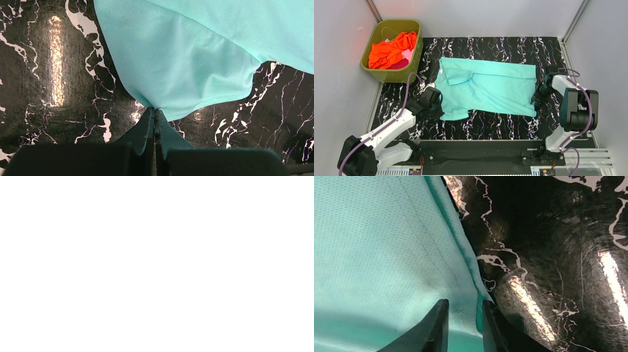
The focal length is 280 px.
Please report the distance between the fingertips and the hem near [449, 221]. Don't use digits. Five centimetres.
